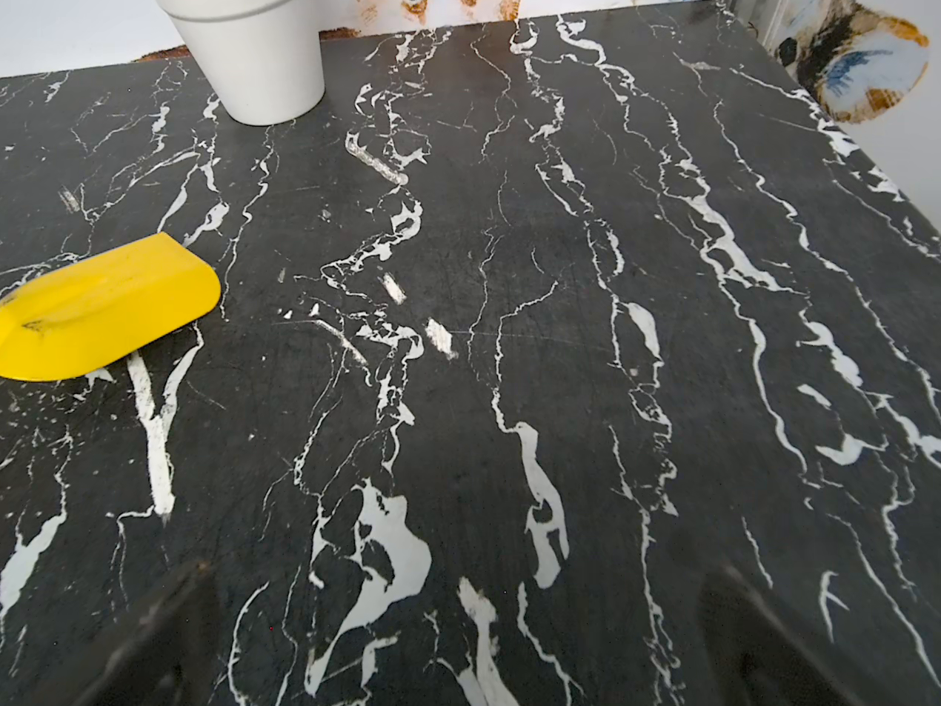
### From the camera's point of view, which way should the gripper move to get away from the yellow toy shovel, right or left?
right

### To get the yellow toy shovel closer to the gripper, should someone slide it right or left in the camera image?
right

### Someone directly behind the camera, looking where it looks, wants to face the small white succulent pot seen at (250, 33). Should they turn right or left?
left

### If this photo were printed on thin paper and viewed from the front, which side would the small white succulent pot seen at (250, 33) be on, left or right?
left

